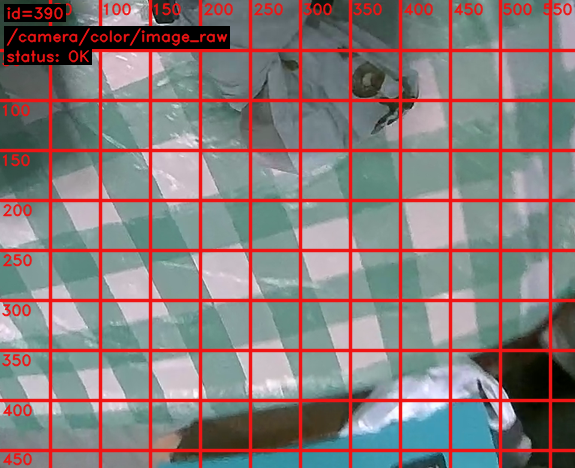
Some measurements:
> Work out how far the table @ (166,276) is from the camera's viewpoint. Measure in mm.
265mm
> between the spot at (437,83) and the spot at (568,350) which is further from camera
the spot at (568,350)
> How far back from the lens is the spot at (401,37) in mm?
188mm
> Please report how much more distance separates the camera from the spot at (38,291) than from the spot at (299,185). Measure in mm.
39mm
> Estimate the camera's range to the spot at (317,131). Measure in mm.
111mm
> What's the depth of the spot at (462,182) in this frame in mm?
225mm
